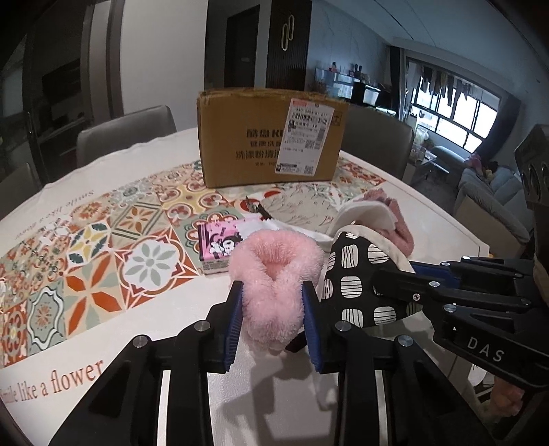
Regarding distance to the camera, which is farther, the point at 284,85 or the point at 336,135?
the point at 284,85

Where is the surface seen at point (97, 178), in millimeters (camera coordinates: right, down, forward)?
(-422, -133, 369)

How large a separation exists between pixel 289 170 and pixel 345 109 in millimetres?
141

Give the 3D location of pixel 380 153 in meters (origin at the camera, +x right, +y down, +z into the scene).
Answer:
(0.303, -0.224, 0.504)

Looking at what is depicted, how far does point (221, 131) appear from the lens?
0.877 ft

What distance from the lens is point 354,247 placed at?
0.156 meters

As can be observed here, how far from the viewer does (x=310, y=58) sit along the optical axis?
2.201 m

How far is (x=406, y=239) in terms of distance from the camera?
0.759 ft

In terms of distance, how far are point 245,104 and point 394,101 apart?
4982 mm

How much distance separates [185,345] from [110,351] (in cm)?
15.1

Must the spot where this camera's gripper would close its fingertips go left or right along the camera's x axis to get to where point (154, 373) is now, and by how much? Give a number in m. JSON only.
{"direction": "left", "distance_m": 0.044}

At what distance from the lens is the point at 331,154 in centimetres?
33.9

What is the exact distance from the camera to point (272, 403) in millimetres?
122

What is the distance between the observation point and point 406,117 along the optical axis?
3960mm

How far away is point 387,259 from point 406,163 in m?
0.479

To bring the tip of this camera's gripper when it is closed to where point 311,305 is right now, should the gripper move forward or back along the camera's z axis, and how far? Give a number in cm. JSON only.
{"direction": "back", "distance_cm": 3.4}

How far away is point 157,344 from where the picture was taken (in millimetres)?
67

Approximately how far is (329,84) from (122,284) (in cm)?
354.2

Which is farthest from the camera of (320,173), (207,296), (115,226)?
(320,173)

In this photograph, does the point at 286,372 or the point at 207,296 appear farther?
the point at 207,296

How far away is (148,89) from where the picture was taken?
95.5 centimetres

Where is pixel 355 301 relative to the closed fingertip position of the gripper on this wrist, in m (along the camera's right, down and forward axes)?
(0.059, 0.013, 0.004)

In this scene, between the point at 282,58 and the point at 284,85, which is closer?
the point at 282,58

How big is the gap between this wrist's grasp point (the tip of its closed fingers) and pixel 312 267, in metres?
0.029

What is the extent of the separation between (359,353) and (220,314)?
2.40 inches

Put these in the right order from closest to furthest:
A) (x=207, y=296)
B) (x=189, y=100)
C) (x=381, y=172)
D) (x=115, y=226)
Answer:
(x=207, y=296) < (x=115, y=226) < (x=381, y=172) < (x=189, y=100)

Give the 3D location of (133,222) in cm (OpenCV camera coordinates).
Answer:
(-20.3, -1.6, 26.2)
